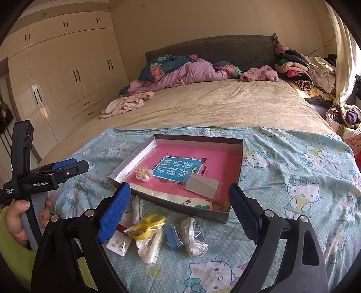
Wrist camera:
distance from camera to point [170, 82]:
1.439 metres
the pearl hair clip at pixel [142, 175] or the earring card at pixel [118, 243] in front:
the earring card
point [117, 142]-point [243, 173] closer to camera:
point [243, 173]
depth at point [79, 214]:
0.271 metres
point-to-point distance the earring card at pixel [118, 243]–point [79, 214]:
0.171 metres
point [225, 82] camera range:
1.167 metres
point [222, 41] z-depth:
1.438 metres
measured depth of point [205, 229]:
0.218 metres
